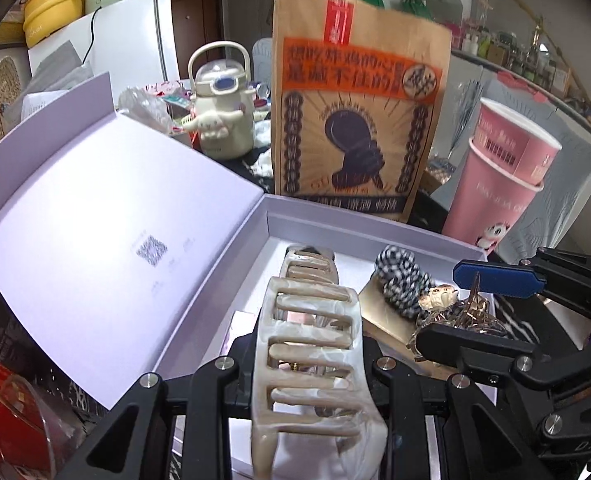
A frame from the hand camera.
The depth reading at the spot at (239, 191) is 22.1 cm.
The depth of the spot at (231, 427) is 14.4 cm.
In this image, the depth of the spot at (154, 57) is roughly 55.8 cm.
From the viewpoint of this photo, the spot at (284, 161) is 21.3 cm away.
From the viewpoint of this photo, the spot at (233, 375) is 7.2 cm away.
